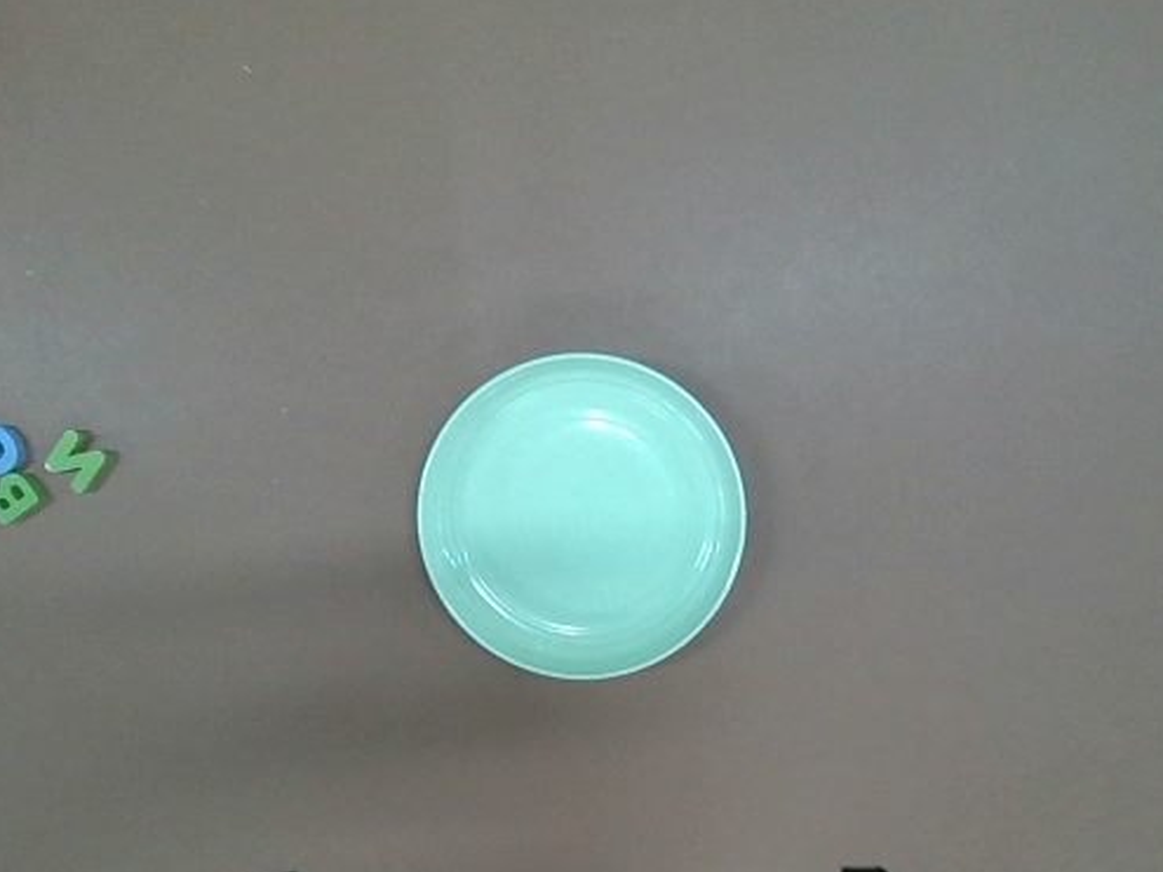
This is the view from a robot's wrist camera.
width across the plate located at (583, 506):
0.198 m.
